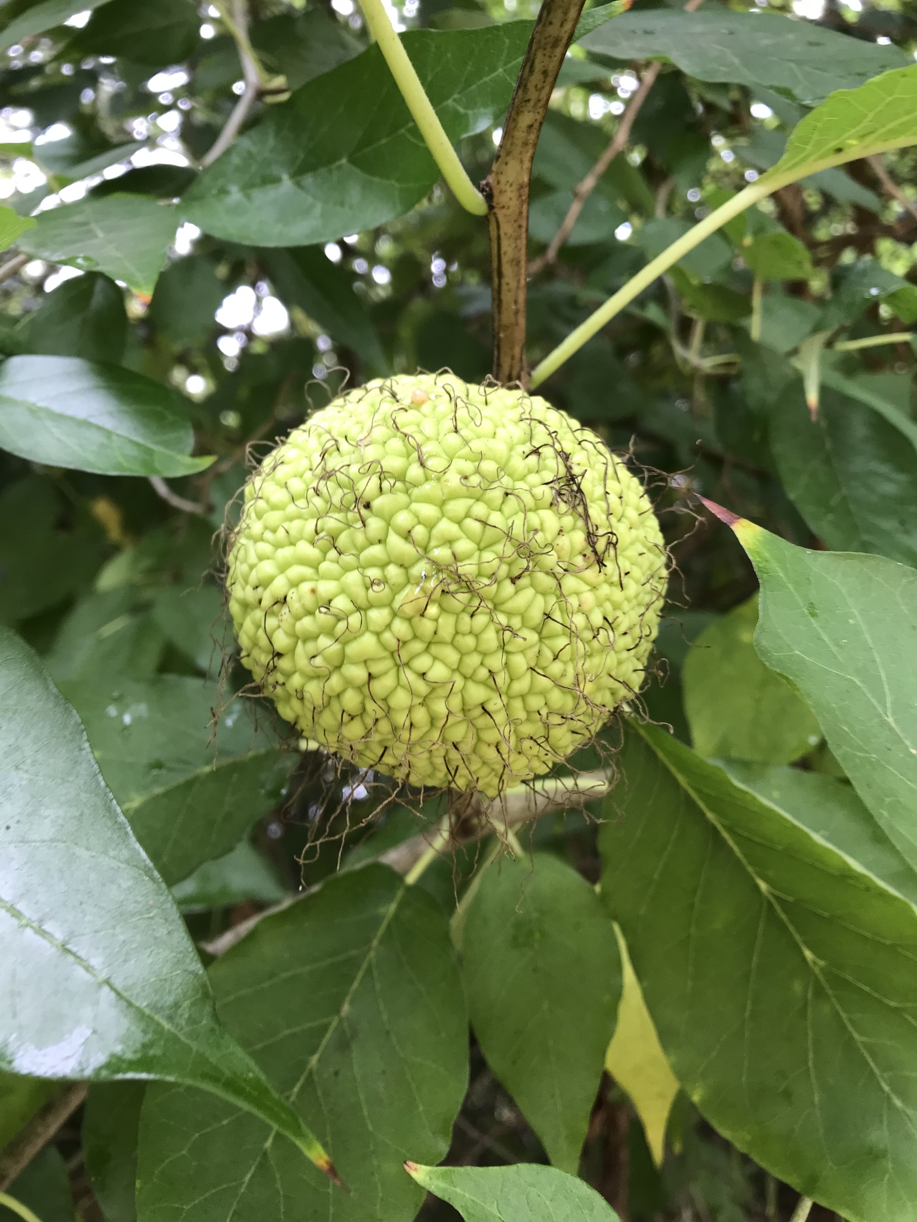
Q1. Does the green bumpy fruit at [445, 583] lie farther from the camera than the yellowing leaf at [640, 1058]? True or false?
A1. False.

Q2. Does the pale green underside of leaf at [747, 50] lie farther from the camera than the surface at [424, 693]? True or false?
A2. True.

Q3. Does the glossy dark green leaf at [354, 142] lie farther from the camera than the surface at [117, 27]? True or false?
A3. False.

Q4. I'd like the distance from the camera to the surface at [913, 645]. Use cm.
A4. Approx. 22.1 cm.

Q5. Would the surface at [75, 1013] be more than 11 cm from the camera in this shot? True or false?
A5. True.

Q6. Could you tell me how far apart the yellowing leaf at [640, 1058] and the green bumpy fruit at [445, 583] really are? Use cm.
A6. Approx. 16.5 cm.

